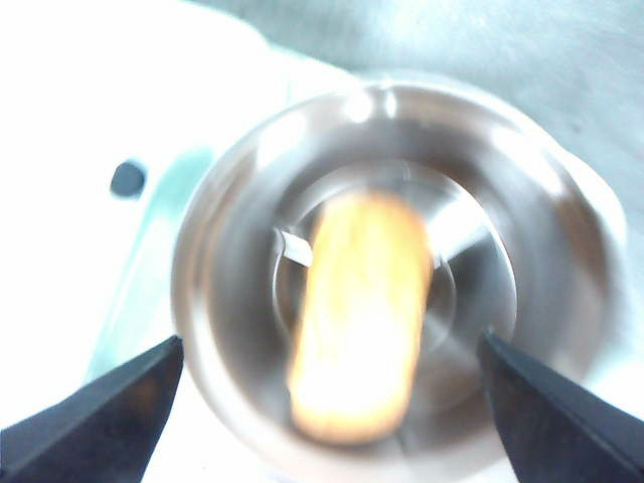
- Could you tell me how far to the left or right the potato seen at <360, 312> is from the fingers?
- 1.0 centimetres right.
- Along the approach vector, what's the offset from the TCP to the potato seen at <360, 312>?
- 4.1 centimetres.
